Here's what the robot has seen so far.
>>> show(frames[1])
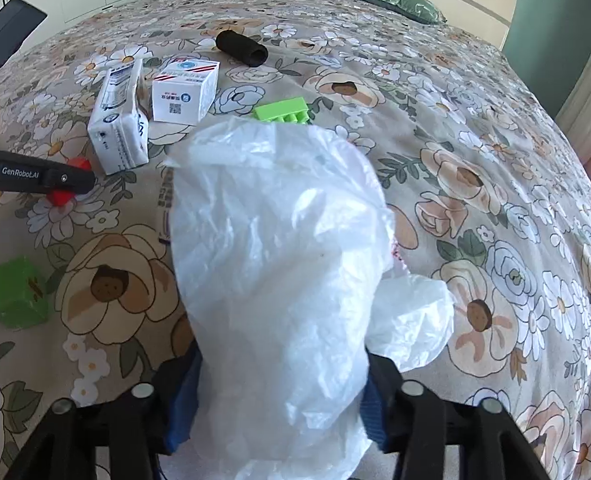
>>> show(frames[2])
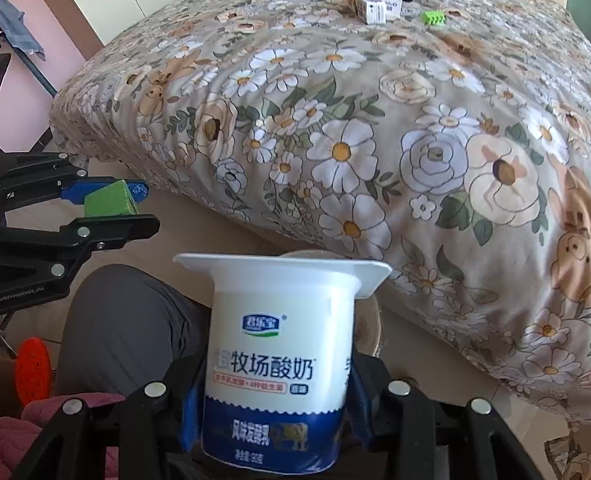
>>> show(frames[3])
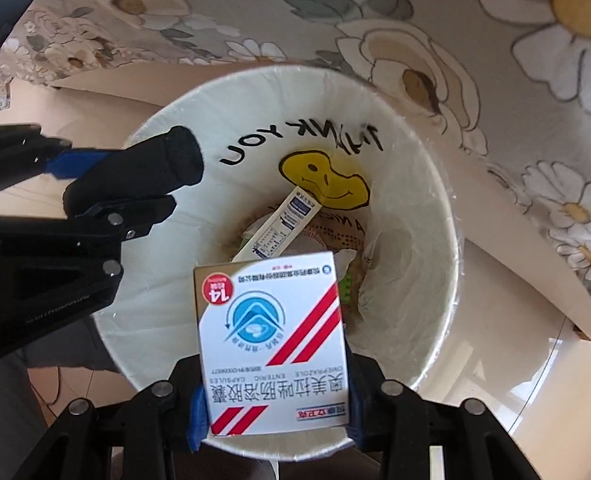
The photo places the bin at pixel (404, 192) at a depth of 180 mm.
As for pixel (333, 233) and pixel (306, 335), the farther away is pixel (333, 233).
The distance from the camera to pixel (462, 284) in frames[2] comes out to 229 mm.
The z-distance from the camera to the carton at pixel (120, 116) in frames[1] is 156 mm.
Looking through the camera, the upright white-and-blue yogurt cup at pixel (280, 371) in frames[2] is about 69 mm away.
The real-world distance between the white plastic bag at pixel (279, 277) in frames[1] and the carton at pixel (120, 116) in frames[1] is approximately 165 mm.
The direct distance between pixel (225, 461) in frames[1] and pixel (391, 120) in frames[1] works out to 303 mm.
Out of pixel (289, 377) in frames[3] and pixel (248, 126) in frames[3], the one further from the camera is pixel (248, 126) in frames[3].
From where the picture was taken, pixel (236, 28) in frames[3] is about 144 mm away.
